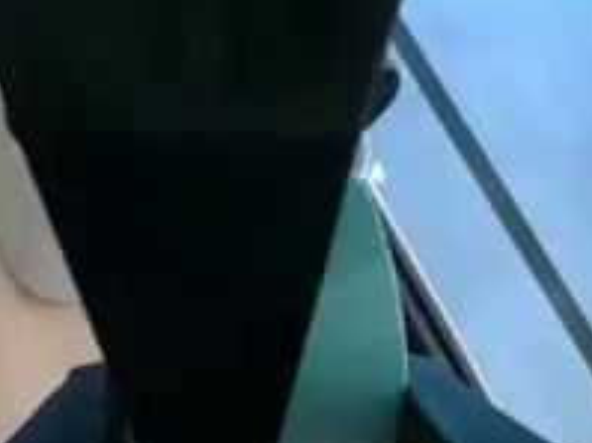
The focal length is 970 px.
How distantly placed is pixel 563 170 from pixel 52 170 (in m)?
2.167

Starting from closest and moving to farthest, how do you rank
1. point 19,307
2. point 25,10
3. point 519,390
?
point 25,10, point 19,307, point 519,390

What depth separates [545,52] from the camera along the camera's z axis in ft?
7.752

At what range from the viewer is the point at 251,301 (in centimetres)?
7.8

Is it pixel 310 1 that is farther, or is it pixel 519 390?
pixel 519 390

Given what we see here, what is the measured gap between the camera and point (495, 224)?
194.8 cm

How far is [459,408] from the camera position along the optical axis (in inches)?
3.68

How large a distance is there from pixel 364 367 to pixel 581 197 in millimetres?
2132

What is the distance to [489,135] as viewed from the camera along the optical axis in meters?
2.068

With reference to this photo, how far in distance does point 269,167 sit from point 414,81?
2.020 metres

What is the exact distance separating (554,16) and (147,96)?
8.311ft

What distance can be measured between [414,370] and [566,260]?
1.973 metres

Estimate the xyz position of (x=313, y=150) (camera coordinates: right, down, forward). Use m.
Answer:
(0.001, -0.005, 0.070)

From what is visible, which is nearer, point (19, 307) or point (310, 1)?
point (310, 1)

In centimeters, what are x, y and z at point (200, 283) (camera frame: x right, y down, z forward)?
(-0.8, 0.5, 7.6)

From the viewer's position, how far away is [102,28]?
62 mm

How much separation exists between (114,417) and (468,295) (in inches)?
68.55

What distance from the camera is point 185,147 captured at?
2.69 inches

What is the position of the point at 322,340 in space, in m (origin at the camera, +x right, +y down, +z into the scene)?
(0.002, 0.012, 0.096)

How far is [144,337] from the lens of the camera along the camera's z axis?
0.260 ft

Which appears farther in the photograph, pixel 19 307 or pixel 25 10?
pixel 19 307

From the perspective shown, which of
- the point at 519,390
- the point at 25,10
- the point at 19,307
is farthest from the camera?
the point at 519,390

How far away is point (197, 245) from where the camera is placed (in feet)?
0.243
